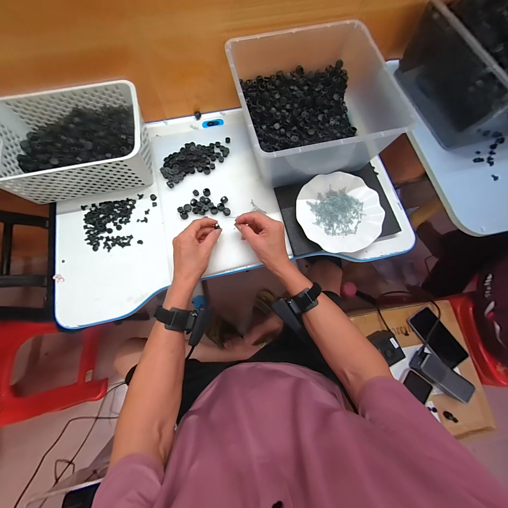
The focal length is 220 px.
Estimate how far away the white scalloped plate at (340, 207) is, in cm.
48.1
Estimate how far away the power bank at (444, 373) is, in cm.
57.7
